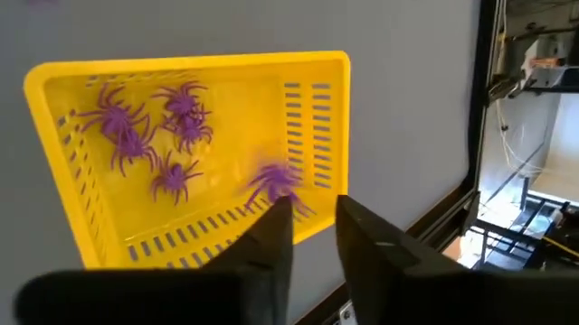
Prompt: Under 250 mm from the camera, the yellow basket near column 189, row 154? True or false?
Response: True.

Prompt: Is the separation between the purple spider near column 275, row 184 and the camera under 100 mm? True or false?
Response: False.

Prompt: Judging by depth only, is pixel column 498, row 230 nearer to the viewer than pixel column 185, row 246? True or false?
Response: False.

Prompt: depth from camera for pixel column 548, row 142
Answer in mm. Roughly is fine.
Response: 3583 mm.

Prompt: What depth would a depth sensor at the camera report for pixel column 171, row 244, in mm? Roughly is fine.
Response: 179 mm.

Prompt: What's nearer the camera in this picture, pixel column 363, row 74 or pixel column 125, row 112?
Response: Pixel column 125, row 112.

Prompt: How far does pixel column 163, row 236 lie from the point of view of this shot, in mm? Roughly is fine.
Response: 182 mm.

